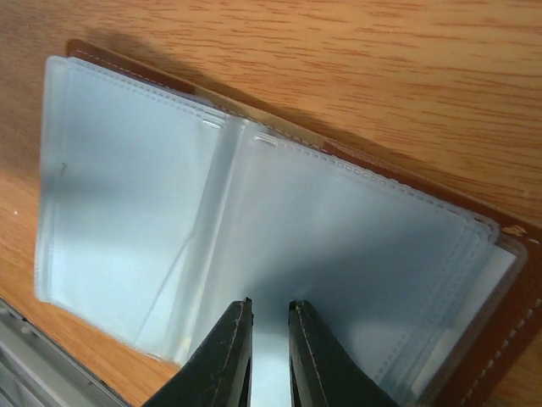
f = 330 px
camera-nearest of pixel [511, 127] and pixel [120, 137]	pixel [511, 127]
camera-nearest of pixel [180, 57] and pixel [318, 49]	pixel [318, 49]
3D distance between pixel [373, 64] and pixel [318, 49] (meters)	0.015
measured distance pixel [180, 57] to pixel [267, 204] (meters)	0.056
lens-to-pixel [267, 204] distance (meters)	0.091
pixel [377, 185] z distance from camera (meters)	0.077
